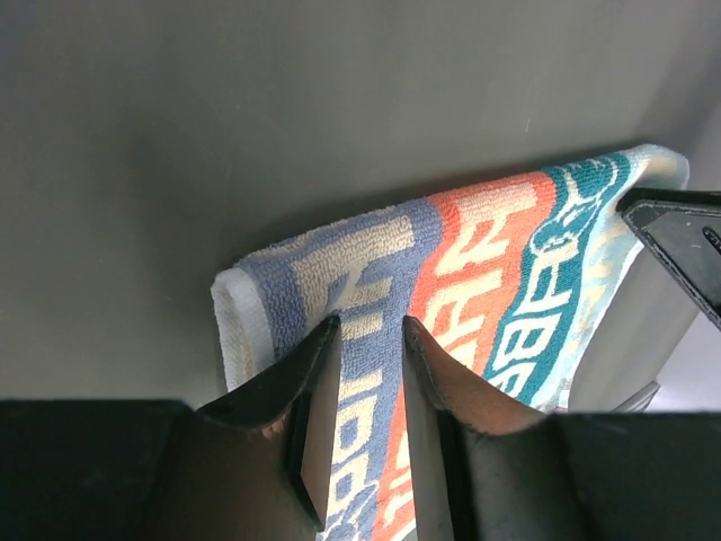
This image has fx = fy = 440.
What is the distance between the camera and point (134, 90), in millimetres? 84 millimetres
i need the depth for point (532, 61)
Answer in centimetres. 14.6 centimetres
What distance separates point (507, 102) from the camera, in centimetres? 14.9 centimetres
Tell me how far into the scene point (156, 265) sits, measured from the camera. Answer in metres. 0.104 metres
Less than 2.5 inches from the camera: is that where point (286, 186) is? no
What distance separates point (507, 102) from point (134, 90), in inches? 4.5 inches
